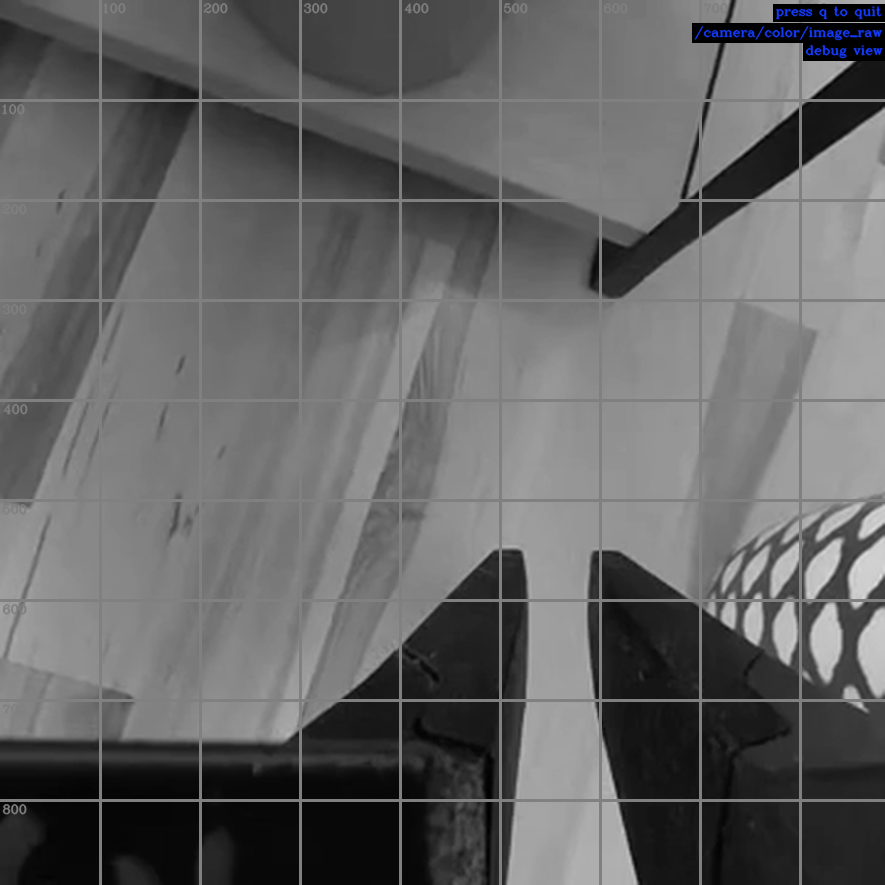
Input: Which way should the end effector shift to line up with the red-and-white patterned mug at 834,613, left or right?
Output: Right.
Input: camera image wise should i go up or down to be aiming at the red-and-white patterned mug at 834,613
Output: Down.
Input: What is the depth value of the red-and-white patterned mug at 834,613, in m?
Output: 0.174 m.
